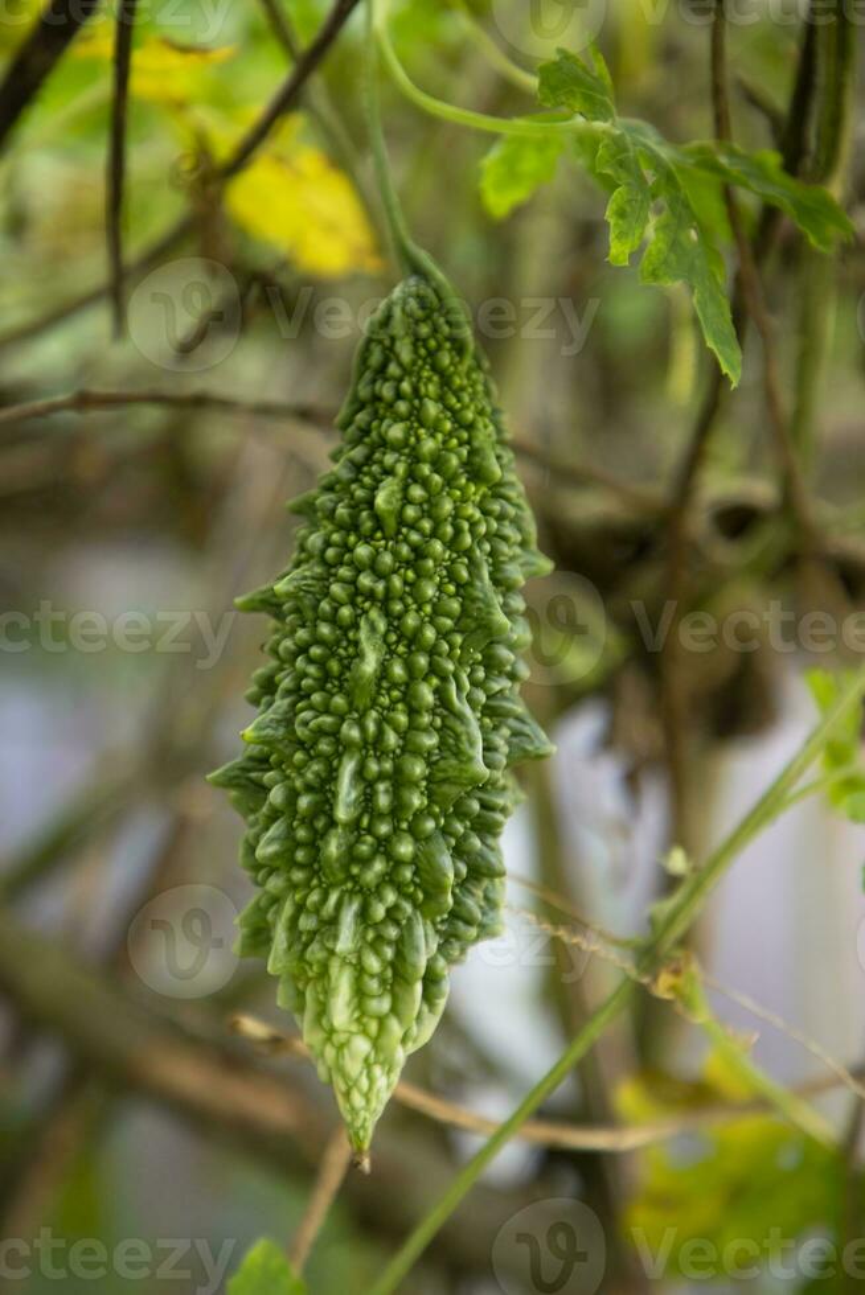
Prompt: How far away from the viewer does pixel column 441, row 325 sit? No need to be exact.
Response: approximately 32 centimetres

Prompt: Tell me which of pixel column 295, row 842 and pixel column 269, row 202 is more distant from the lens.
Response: pixel column 269, row 202

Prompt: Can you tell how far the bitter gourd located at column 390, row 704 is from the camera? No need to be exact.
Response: approximately 30 centimetres

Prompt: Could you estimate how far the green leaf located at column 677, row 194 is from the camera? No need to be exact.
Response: approximately 32 centimetres

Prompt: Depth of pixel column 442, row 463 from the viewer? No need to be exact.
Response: approximately 31 centimetres

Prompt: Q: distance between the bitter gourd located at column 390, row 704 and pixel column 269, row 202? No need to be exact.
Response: approximately 19 centimetres

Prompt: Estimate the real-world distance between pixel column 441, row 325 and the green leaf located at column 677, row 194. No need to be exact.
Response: approximately 4 centimetres

